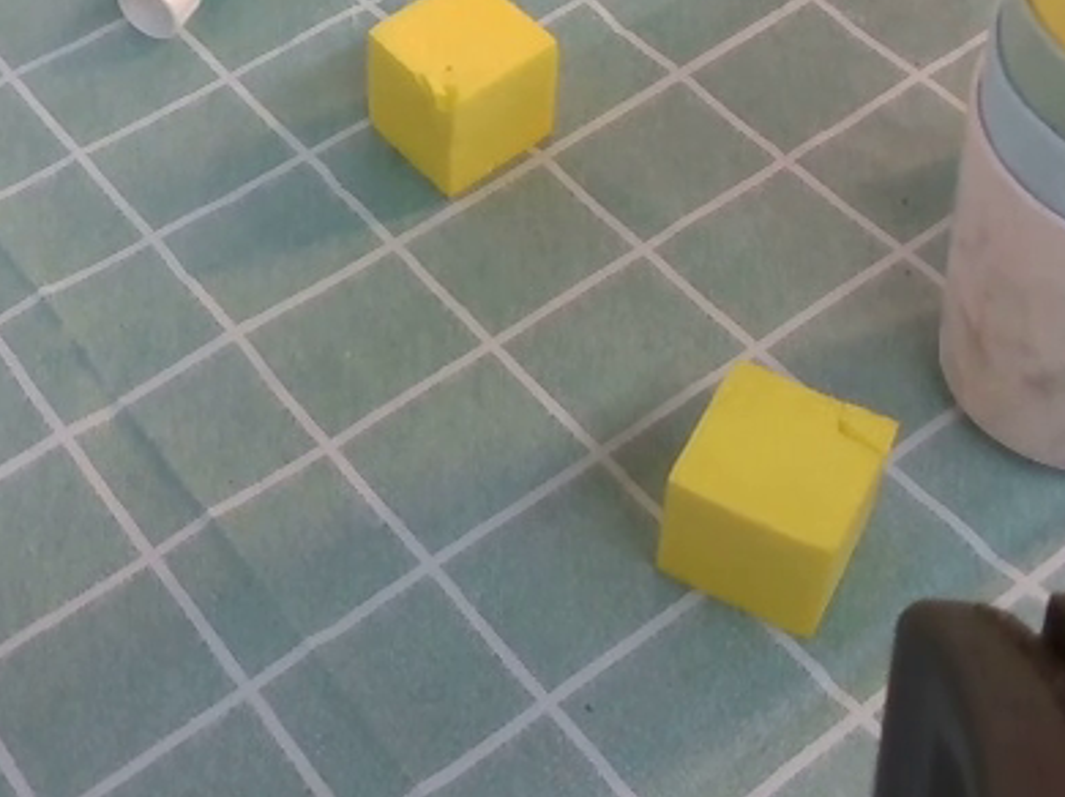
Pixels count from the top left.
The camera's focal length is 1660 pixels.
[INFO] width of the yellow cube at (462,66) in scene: 5.1 cm
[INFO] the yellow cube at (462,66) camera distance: 40.8 cm
